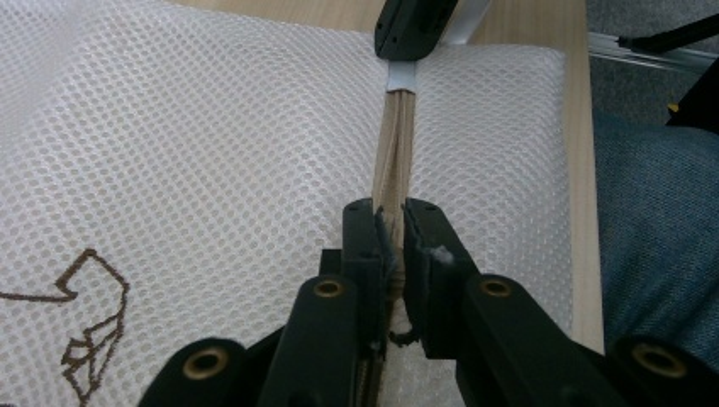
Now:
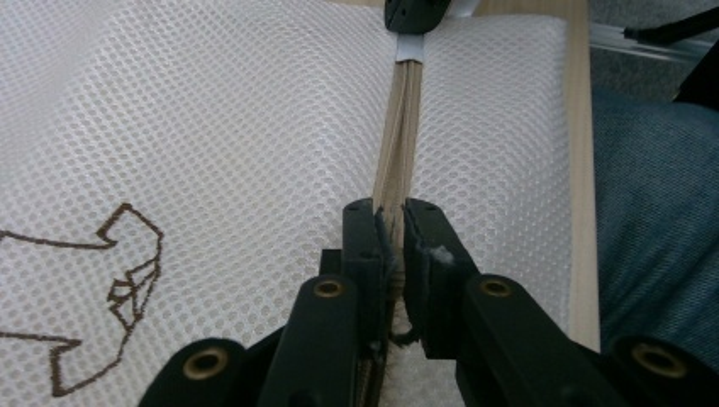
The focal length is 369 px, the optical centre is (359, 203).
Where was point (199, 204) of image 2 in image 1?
[171, 251]
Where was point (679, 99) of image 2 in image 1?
[679, 118]
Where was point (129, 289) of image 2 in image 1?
[87, 350]
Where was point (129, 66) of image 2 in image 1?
[100, 96]
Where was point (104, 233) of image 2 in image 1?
[63, 283]
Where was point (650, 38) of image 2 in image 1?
[644, 46]
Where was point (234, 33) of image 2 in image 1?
[215, 59]
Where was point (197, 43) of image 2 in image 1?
[174, 70]
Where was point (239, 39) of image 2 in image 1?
[220, 66]
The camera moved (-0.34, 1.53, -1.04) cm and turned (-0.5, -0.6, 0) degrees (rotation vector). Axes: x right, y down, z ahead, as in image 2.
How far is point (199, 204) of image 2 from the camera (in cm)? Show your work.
In image 1: (171, 251)
Lens distortion: small
With the camera's turn undone = (171, 251) rotated by (0.5, 0.6, 0) degrees = (176, 247)
Shift in y = 247 - 204 = 43 px
Pixels from centre = 247 - 203 = 44 px
Depth = (focal length * move down - pixels from centre * move ahead) / shift = (369 * 1.53 - 44 * (-1.04)) / 43 = (564.57 - (-45.76)) / 43 = 610.33 / 43 = 14.2 cm
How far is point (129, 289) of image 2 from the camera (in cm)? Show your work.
In image 1: (87, 350)
Lens distortion: small
With the camera's turn undone = (87, 350) rotated by (0.5, 0.6, 0) degrees = (94, 345)
Shift in y = 345 - 289 = 56 px
Pixels from centre = 345 - 203 = 142 px
Depth = (focal length * move down - pixels from centre * move ahead) / shift = (369 * 1.53 - 142 * (-1.04)) / 56 = (564.57 - (-147.68)) / 56 = 712.25 / 56 = 12.7 cm
